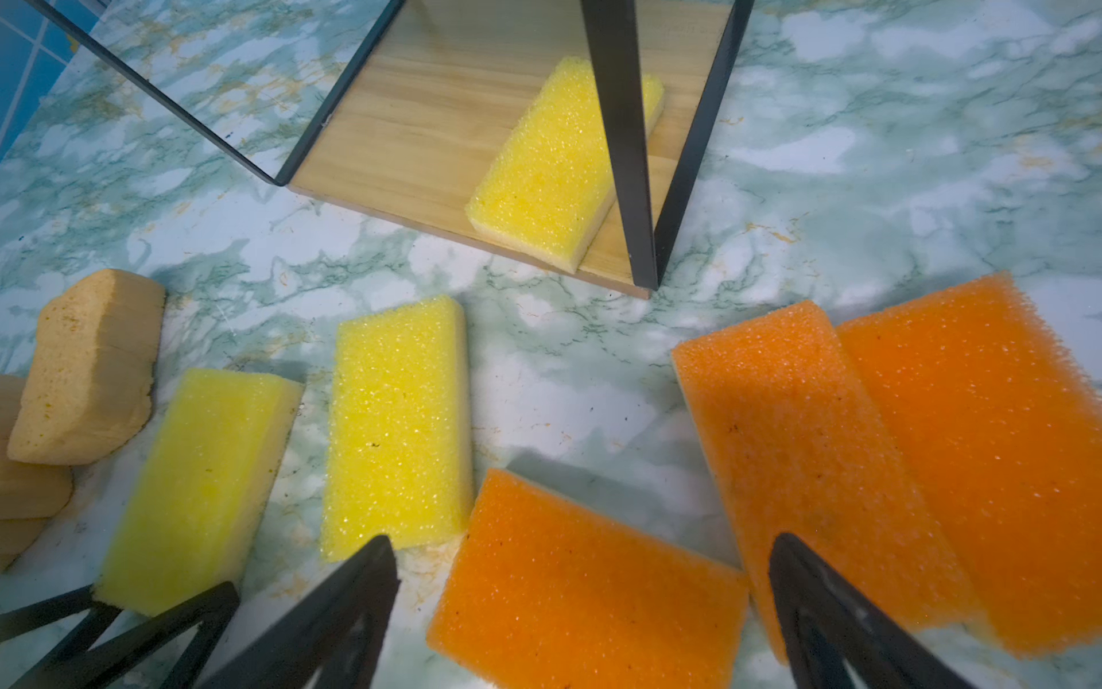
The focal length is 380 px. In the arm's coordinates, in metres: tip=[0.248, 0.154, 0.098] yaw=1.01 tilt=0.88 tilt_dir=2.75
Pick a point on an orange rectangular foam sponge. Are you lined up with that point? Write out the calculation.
Orange rectangular foam sponge: pixel (575, 604)
Going straight down, the gripper lands at: (612, 533)
Offset right in the image ~ -0.016 m
Offset up in the image ~ -0.025 m
Image right, in the arm's axes = (cos(yaw), sin(yaw)) = (cos(1.01), sin(1.01)) = (0.532, 0.847)
Image up, in the arm's axes = (-sin(yaw), cos(yaw)) = (-0.847, 0.532)
Move = offset right * image right + offset up * image up = -0.016 * (0.532, 0.847) + (-0.025) * (-0.847, 0.532) = (0.013, -0.027) m
New position = tip + move = (0.248, 0.154) + (0.013, -0.027) = (0.261, 0.127) m
Length of the move = sqrt(0.013**2 + (-0.027)**2) = 0.030 m
Lined up (within 0.02 m)? 0.030 >= 0.02, so no
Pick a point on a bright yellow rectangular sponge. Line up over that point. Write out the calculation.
Bright yellow rectangular sponge: pixel (399, 486)
Going straight down, the gripper lands at: (612, 533)
Offset right in the image ~ -0.101 m
Offset up in the image ~ 0.018 m
Image right, in the arm's axes = (cos(yaw), sin(yaw)) = (cos(1.01), sin(1.01)) = (0.532, 0.847)
Image up, in the arm's axes = (-sin(yaw), cos(yaw)) = (-0.847, 0.532)
Move = offset right * image right + offset up * image up = -0.101 * (0.532, 0.847) + 0.018 * (-0.847, 0.532) = (-0.069, -0.076) m
New position = tip + move = (0.248, 0.154) + (-0.069, -0.076) = (0.179, 0.078) m
Length of the move = sqrt((-0.069)**2 + (-0.076)**2) = 0.103 m
Already lined up (within 0.02 m)? 0.103 >= 0.02, so no
